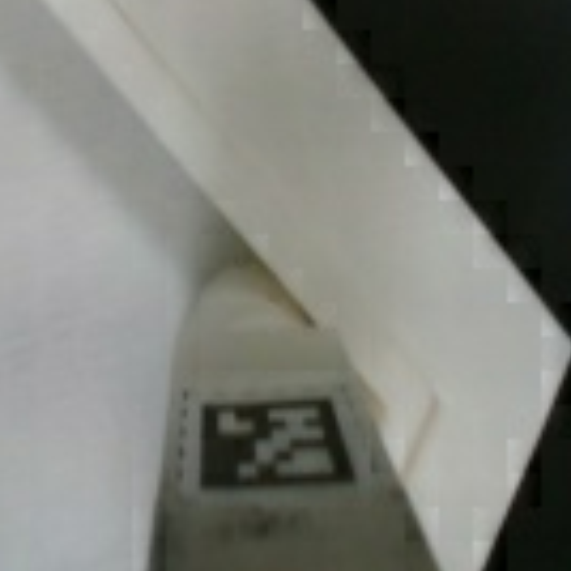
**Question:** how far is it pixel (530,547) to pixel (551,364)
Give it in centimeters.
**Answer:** ~4.9 cm.

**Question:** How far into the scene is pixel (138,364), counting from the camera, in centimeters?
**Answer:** ~15.4 cm.

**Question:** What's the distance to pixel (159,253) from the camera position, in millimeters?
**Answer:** ~151 mm.

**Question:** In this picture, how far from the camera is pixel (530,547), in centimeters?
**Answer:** ~17.8 cm.

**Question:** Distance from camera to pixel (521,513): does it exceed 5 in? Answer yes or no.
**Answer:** Yes.

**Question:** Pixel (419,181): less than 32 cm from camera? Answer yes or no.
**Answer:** Yes.

